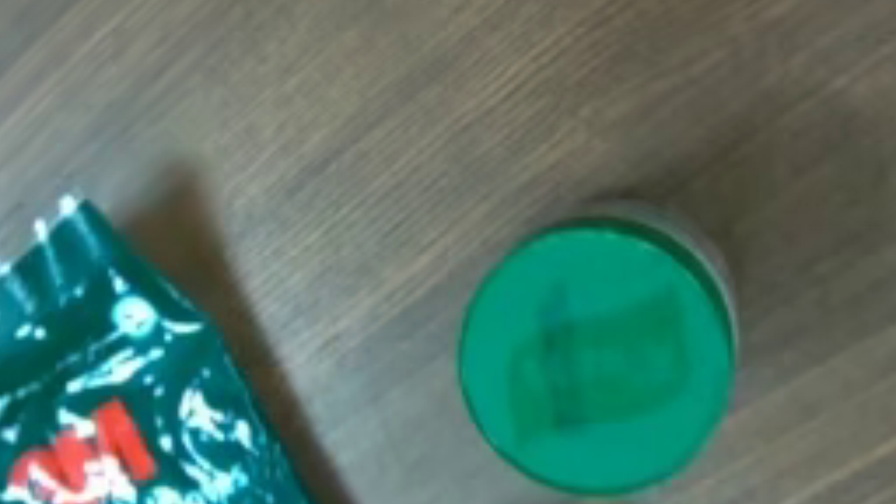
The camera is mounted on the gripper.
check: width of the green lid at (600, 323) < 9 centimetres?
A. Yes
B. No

A

